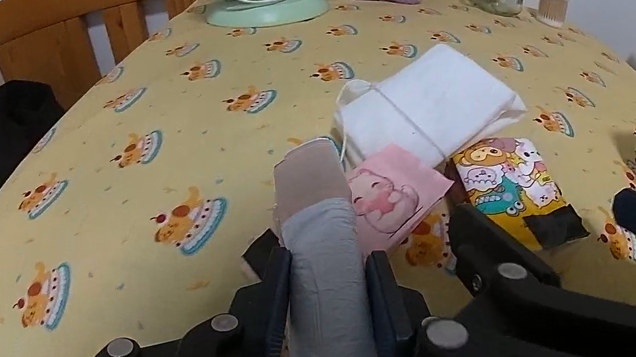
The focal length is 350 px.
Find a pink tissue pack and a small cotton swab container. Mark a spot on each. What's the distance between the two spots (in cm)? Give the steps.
Pink tissue pack: at (392, 198), depth ~ 14.5 cm
Small cotton swab container: at (554, 4), depth ~ 44.9 cm
Gap in the image plane ~ 46.9 cm
Depth gap = 44.9 - 14.5 = 30.4 cm
Total distance = sqrt(gap in the image plane**2 + depth gap**2) = sqrt(46.9**2 + 30.4**2) = 55.9 cm
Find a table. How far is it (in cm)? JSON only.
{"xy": [113, 170], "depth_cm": 18.9}
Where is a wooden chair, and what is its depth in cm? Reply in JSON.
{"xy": [68, 40], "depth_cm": 59.0}
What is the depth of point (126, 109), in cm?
24.4
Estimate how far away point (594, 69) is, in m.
0.33
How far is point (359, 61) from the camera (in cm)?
29.9
